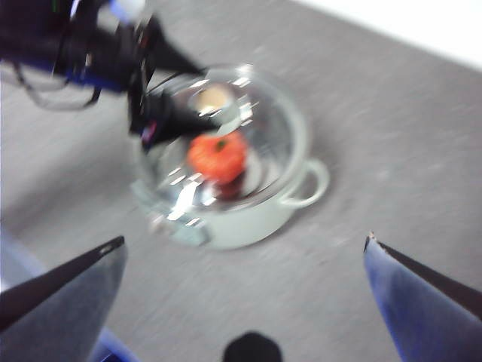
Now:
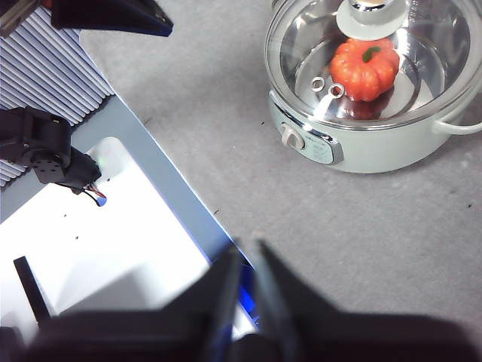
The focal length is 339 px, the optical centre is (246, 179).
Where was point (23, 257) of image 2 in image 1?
out of view
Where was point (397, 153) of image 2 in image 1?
[256, 228]
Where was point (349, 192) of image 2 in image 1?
[223, 268]
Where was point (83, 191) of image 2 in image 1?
out of view
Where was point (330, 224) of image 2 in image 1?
[210, 304]
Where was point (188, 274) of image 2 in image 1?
out of view
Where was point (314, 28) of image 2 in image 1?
hidden
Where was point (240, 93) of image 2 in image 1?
[106, 183]
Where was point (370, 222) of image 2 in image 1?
[246, 294]
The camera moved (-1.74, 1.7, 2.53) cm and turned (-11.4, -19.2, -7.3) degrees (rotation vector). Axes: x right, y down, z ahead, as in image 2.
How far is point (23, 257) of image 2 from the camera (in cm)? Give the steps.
In image 1: out of view, so can't triangulate
Depth by eye ≈ 56.4 cm
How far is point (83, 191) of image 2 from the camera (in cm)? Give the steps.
In image 1: out of view, so can't triangulate
Depth by eye ≈ 56.9 cm
